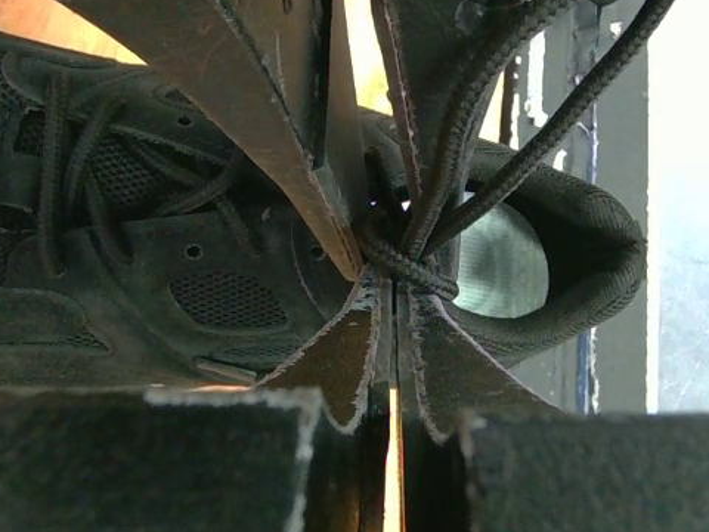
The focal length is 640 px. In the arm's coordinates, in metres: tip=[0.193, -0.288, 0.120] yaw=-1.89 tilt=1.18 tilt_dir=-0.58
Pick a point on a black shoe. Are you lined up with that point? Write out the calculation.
Black shoe: at (27, 237)
Going straight down, the gripper lands at: (234, 295)
Gap right in the picture ≈ -0.074 m
Gap up in the picture ≈ 0.006 m
Picture right, in the arm's axes = (cos(yaw), sin(yaw)) = (cos(-1.89), sin(-1.89)) = (-0.314, -0.949)
Picture up, in the arm's axes = (-sin(yaw), cos(yaw)) = (0.949, -0.314)
Move = gap right · picture right + gap up · picture up = -0.074 · (-0.314, -0.949) + 0.006 · (0.949, -0.314) = (0.029, 0.068) m
New position = tip + move = (0.193, -0.288) + (0.029, 0.068) = (0.222, -0.220) m
Distance to move = √(0.029² + 0.068²) = 0.074 m
Lined up (within 0.02 m)? 0.074 ≥ 0.02, so no
